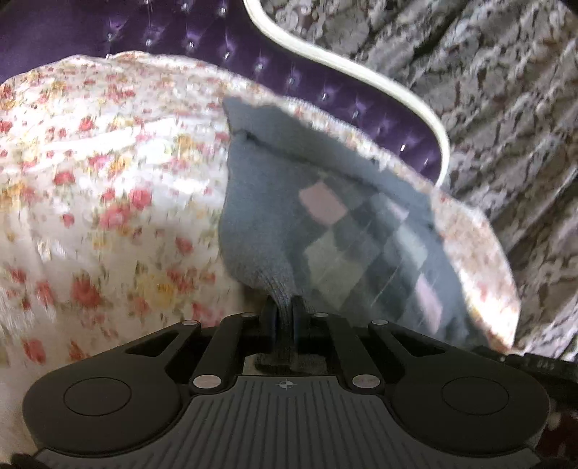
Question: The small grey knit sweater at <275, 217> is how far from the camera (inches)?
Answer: 9.5

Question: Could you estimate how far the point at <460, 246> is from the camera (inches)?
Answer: 19.4

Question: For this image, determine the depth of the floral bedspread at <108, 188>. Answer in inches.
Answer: 7.5

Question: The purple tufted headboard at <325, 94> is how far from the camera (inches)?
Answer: 24.1

